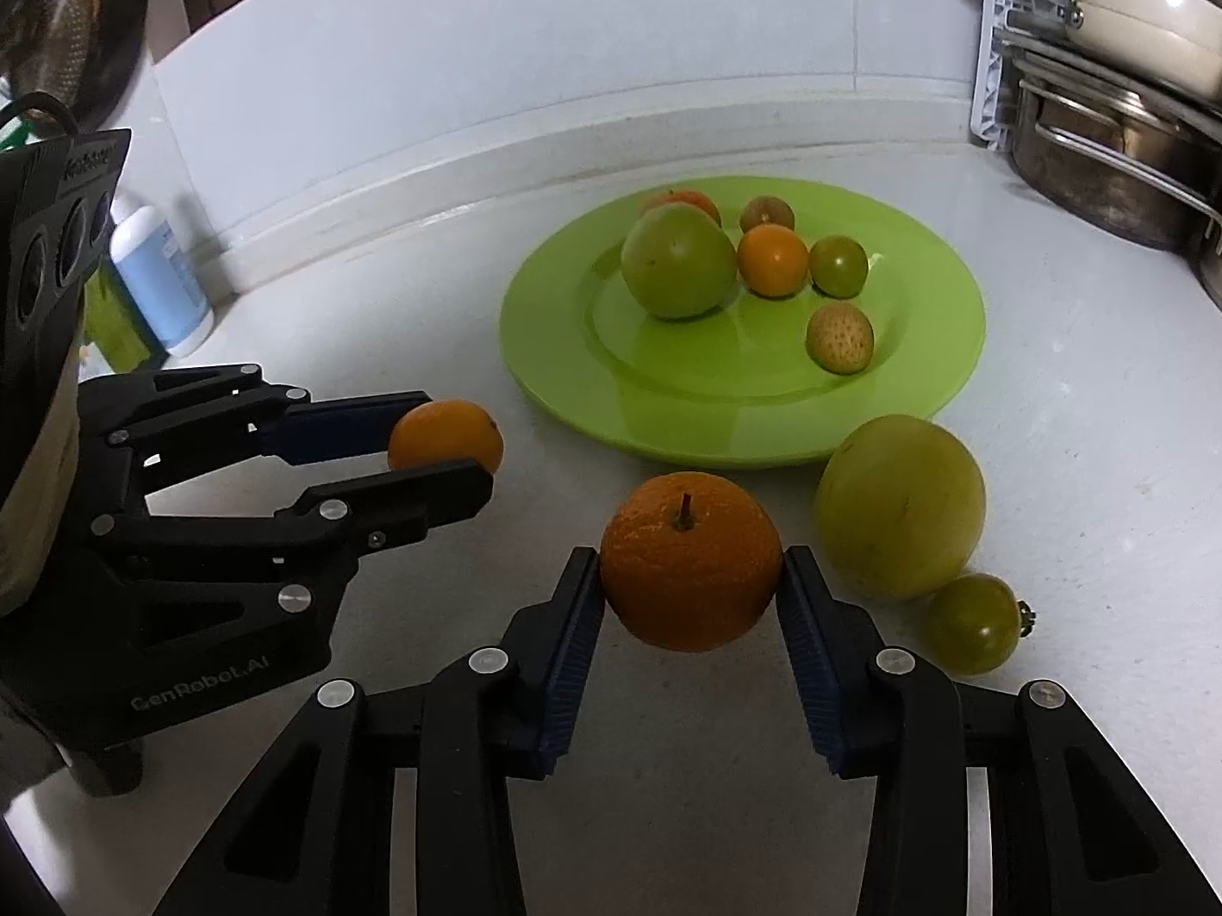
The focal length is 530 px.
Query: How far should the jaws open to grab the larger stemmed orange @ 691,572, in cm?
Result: About 3.8 cm across.
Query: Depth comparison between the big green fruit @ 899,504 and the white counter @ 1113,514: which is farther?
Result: The white counter is further.
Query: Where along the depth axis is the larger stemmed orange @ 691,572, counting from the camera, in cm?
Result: Roughly 10.0 cm.
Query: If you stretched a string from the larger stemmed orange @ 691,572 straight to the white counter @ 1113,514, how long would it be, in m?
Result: They're about 0.168 m apart.
